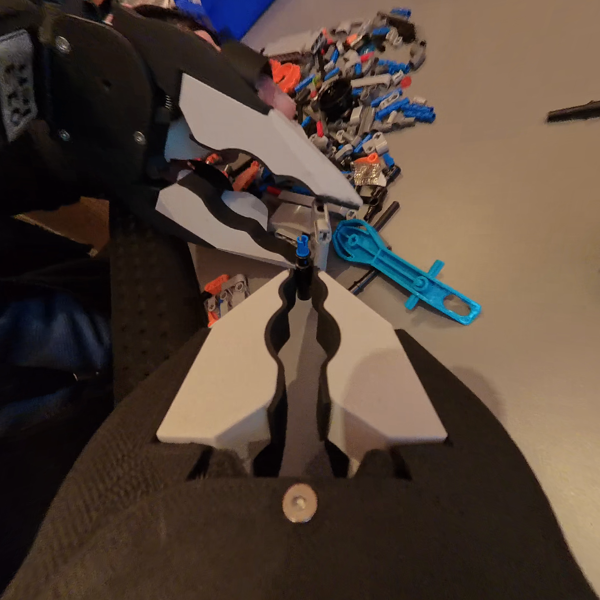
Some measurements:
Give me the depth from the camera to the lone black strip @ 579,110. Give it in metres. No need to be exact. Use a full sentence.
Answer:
The lone black strip @ 579,110 is at a depth of 0.15 m.
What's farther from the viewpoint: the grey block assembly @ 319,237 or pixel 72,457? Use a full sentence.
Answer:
Comparing how far the grey block assembly @ 319,237 and pixel 72,457 are from the camera, the farther is pixel 72,457.
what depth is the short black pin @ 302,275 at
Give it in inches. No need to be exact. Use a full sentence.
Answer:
From where the picture was taken, the short black pin @ 302,275 is about 5 in away.
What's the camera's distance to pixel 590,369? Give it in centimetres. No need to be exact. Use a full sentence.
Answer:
From where the picture was taken, pixel 590,369 is about 11 cm away.
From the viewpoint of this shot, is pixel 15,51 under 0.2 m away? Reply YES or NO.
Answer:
YES
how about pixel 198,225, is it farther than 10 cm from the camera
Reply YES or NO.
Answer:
YES
